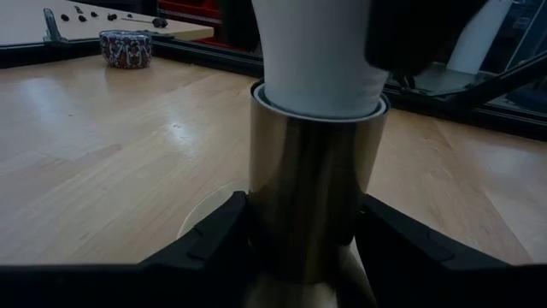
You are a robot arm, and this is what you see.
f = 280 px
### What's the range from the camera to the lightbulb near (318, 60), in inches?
The camera sees the lightbulb near (318, 60) at a depth of 2.4 inches.

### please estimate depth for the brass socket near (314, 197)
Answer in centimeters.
From where the picture was taken, the brass socket near (314, 197) is about 7.7 centimeters away.

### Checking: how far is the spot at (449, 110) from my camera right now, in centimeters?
From the lens, the spot at (449, 110) is about 35.4 centimeters away.

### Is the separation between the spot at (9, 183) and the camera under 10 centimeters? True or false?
False.

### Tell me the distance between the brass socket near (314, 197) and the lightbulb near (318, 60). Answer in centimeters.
Measured point to point, the brass socket near (314, 197) and the lightbulb near (318, 60) are 3.6 centimeters apart.

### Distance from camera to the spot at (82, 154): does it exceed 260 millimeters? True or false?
False.

